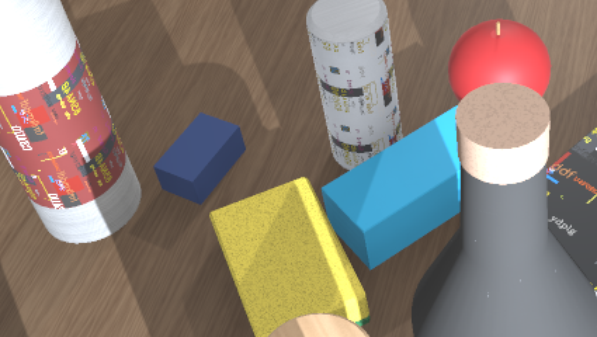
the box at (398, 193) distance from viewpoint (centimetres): 63.0
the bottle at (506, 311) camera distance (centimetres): 35.2
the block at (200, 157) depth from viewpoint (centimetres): 70.3
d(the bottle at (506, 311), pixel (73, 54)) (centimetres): 36.0
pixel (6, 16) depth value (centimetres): 56.0
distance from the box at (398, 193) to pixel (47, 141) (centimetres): 23.1
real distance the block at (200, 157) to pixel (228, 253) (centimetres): 9.7
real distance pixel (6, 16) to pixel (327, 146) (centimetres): 26.4
